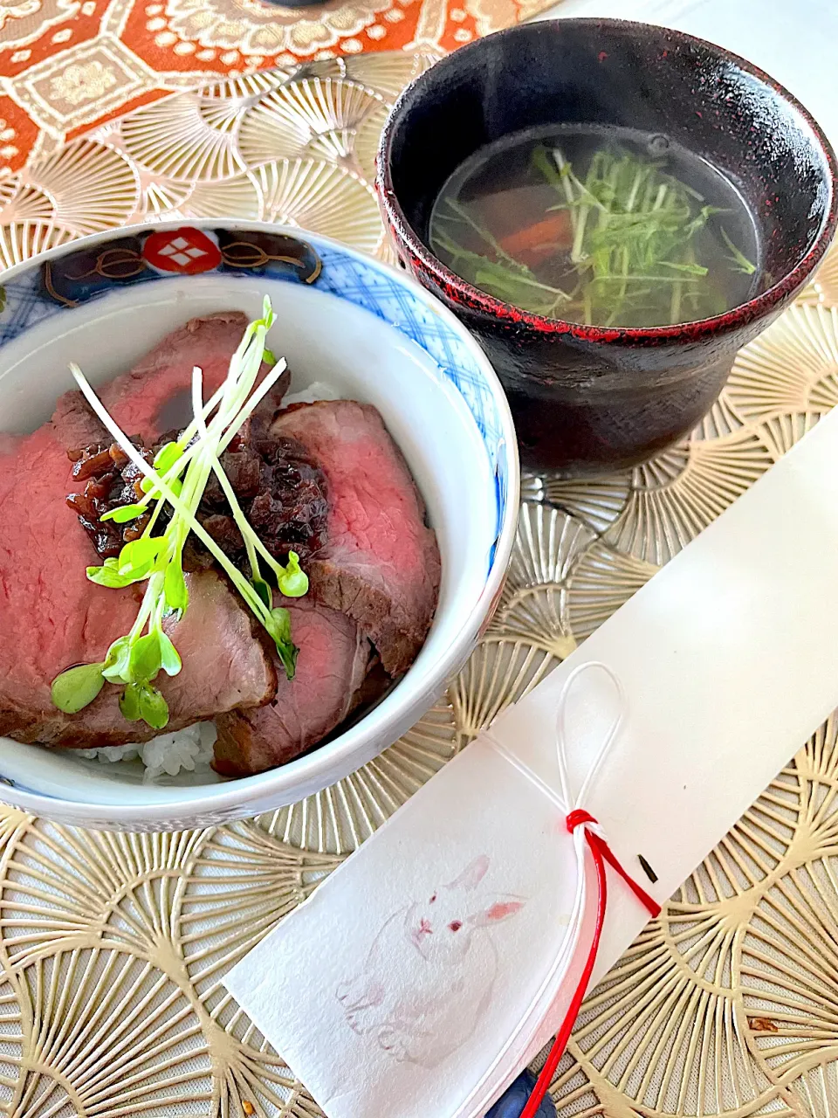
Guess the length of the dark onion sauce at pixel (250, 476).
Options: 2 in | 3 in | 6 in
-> 2 in
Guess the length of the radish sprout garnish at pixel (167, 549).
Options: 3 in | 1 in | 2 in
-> 3 in
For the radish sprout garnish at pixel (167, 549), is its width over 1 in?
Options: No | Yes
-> Yes
